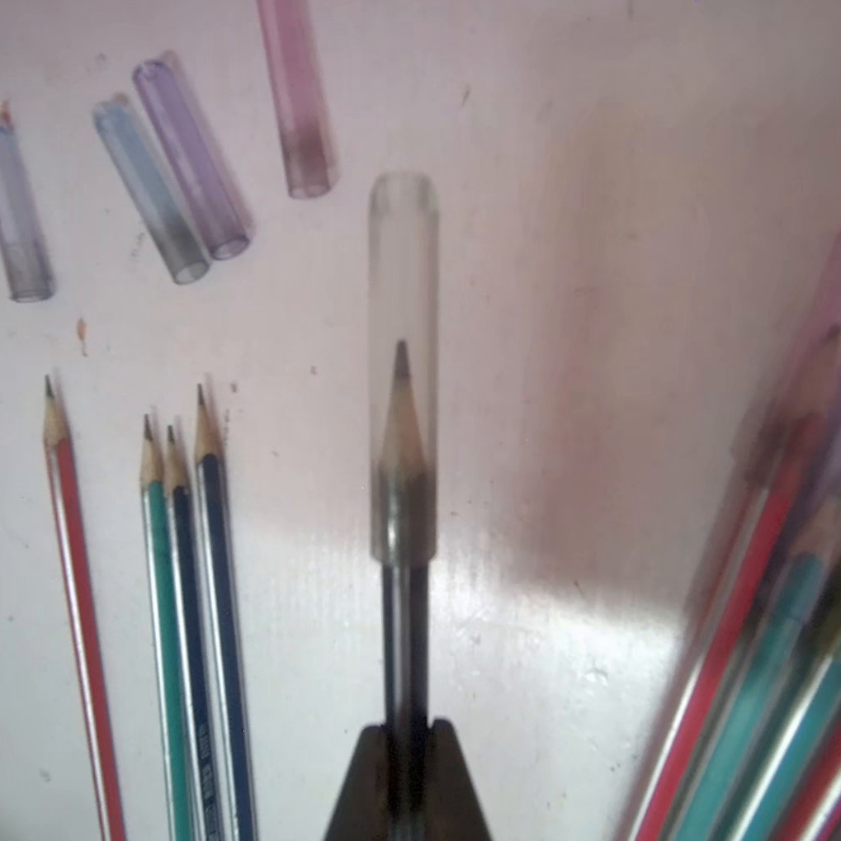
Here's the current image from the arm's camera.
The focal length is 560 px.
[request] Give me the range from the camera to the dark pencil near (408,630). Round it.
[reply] Around 0.08 m.
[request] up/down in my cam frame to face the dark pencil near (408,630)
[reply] Up.
